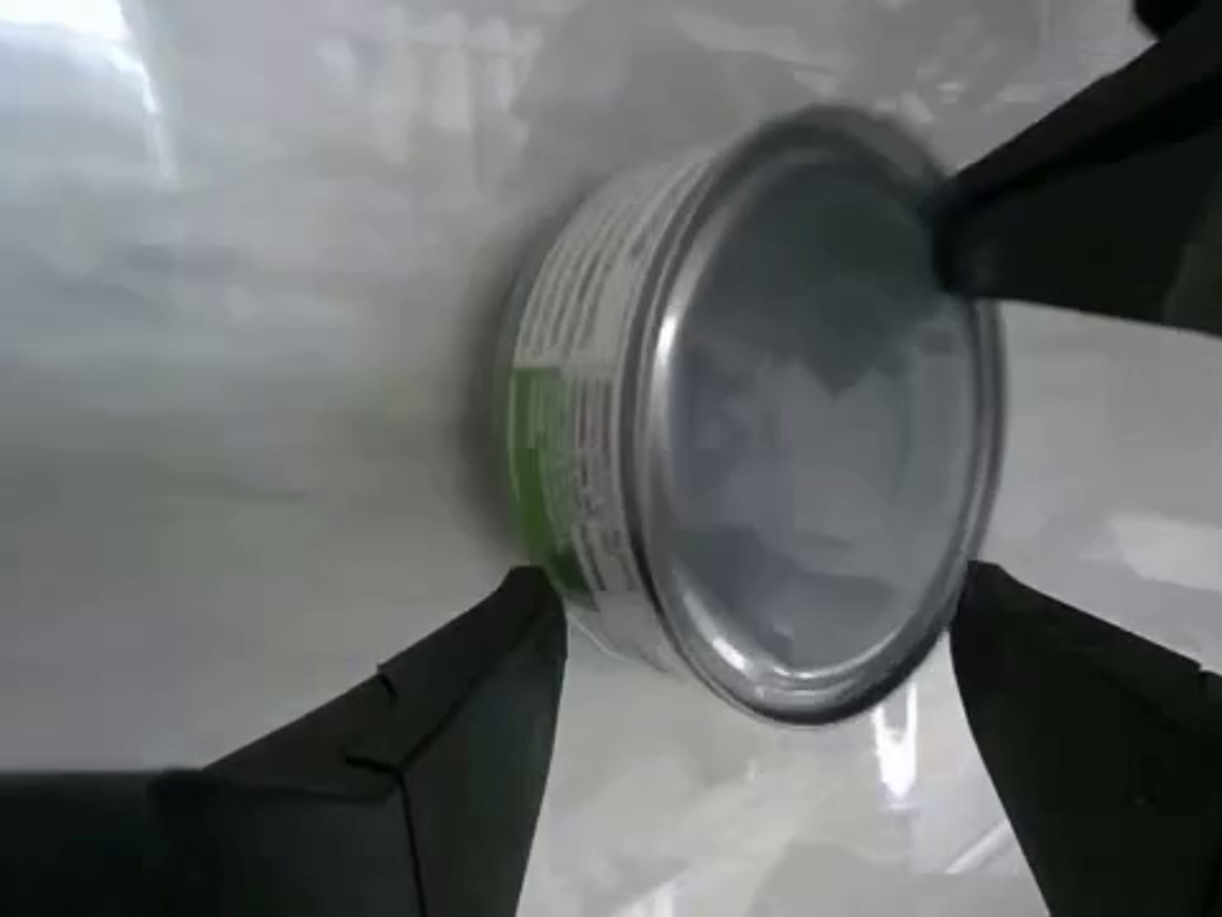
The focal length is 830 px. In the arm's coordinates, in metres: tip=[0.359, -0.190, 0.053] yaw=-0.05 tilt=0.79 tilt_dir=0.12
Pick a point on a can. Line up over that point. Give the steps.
Can: pixel (754, 408)
Going straight down, the gripper lands at: (739, 604)
Error right in the image ≈ 0.007 m
Error up in the image ≈ 0.026 m
Image right, in the arm's axes = (cos(yaw), sin(yaw)) = (cos(-0.05), sin(-0.05)) = (0.999, -0.050)
Image up, in the arm's axes = (-sin(yaw), cos(yaw)) = (0.050, 0.999)
Move = error right * image right + error up * image up = 0.007 * (0.999, -0.050) + 0.026 * (0.050, 0.999) = (0.008, 0.026) m
New position = tip + move = (0.359, -0.190) + (0.008, 0.026) = (0.367, -0.164) m
Length of the move = sqrt(0.008^2 + 0.026^2) = 0.027 m
Lined up to begin with (within 0.02 m)? 0.027 >= 0.02, so no
